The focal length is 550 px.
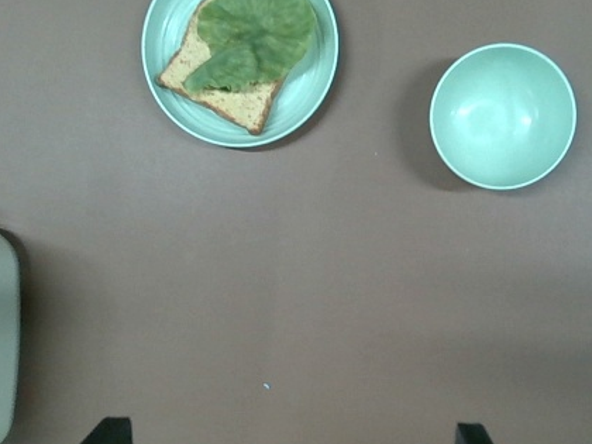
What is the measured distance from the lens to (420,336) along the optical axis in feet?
1.850

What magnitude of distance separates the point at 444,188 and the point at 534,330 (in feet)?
0.578

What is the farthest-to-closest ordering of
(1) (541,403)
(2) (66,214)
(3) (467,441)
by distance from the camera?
(2) (66,214) > (1) (541,403) > (3) (467,441)

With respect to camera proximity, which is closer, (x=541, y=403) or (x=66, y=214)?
(x=541, y=403)

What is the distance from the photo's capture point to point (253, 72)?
54.2cm

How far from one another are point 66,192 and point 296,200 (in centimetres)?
24.8

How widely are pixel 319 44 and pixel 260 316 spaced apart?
287 mm

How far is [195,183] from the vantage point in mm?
587

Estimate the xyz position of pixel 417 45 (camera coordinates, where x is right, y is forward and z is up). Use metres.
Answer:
(0.125, 0.559, 0.180)

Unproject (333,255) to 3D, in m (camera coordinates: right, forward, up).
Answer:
(0.040, 0.573, -0.036)

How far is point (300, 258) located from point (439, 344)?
17.1cm

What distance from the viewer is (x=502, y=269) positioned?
55.3cm

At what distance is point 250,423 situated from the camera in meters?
0.586

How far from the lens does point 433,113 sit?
516 mm

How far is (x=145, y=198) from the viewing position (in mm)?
593

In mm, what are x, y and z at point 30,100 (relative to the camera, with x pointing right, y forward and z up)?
(-283, 604, 129)

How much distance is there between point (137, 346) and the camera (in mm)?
598

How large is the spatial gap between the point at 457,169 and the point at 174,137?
0.294m

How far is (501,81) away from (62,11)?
460mm

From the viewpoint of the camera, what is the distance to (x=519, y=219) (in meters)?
0.551

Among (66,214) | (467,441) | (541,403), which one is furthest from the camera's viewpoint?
(66,214)

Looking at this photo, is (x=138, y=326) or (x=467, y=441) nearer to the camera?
(x=467, y=441)
